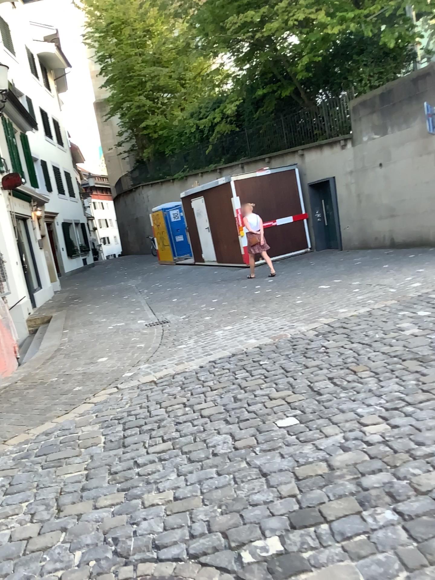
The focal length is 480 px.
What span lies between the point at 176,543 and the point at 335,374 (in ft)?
7.07

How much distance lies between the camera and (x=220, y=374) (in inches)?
174

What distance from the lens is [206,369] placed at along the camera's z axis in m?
4.62

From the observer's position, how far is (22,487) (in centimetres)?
285

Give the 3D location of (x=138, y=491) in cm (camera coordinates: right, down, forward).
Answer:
(-42, 111, 256)

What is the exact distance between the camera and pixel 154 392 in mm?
4250

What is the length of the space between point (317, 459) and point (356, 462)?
0.67 feet

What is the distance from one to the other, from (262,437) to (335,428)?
0.44 metres

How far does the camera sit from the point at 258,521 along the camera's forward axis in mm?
2078

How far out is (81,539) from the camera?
2.19 metres

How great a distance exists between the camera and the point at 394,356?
3.98 metres

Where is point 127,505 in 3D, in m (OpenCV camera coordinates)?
(-0.45, 1.12, 2.44)

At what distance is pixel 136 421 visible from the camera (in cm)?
362

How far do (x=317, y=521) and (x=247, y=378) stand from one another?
216 cm

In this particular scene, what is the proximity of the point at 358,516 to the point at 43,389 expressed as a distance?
365 cm

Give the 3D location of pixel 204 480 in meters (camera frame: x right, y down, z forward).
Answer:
(-0.07, 1.05, 2.56)

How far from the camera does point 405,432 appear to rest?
261 centimetres
